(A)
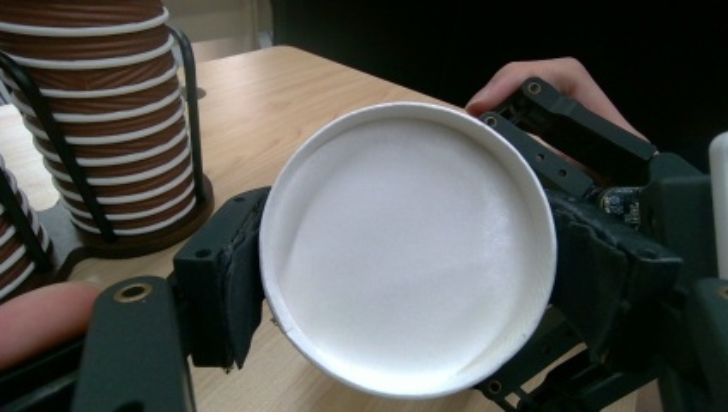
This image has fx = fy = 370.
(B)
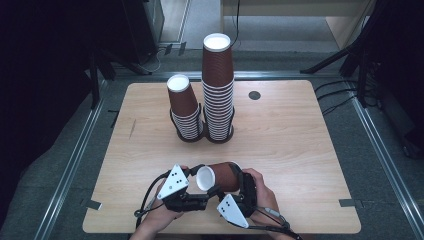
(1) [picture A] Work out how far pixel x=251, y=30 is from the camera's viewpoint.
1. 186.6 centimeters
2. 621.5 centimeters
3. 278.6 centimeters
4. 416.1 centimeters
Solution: 1. 186.6 centimeters
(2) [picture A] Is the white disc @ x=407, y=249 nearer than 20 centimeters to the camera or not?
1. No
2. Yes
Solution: 2. Yes
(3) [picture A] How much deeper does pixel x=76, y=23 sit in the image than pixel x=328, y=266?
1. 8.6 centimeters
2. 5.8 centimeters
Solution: 1. 8.6 centimeters
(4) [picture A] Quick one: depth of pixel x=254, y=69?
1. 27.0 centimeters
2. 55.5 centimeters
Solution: 2. 55.5 centimeters
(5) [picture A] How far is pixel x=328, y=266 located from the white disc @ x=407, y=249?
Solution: 1.9 centimeters
